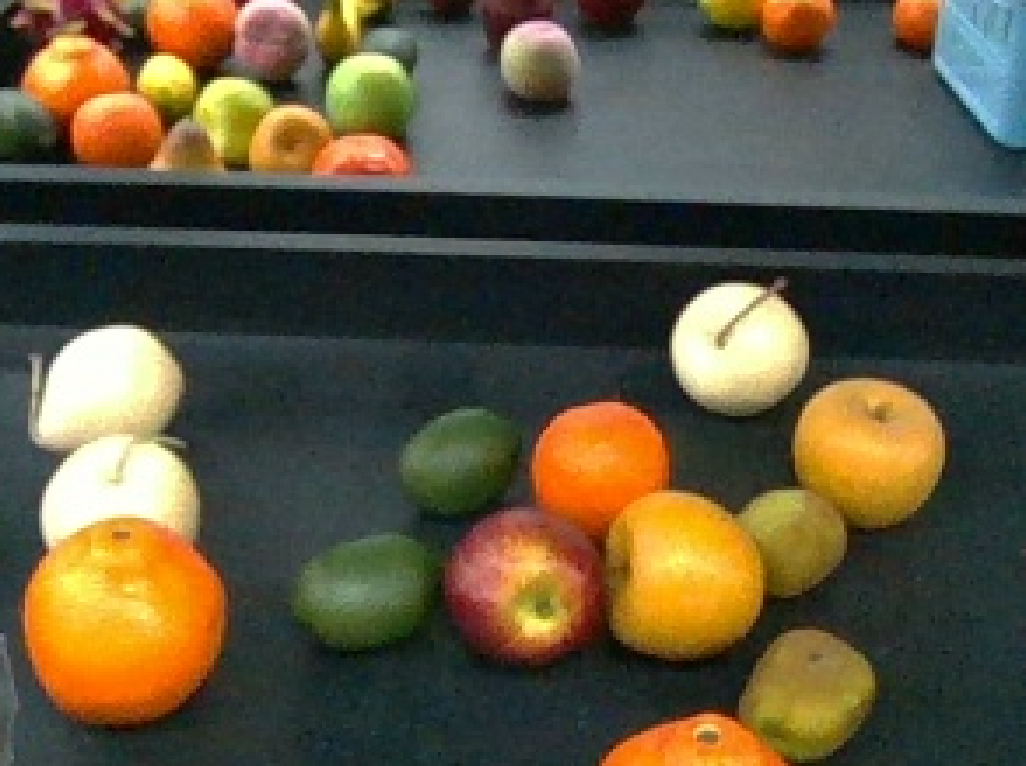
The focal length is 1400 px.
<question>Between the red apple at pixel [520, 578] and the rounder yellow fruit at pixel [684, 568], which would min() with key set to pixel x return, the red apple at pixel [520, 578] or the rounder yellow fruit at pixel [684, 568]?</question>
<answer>The red apple</answer>
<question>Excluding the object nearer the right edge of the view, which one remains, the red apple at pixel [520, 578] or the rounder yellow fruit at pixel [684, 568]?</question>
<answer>The red apple</answer>
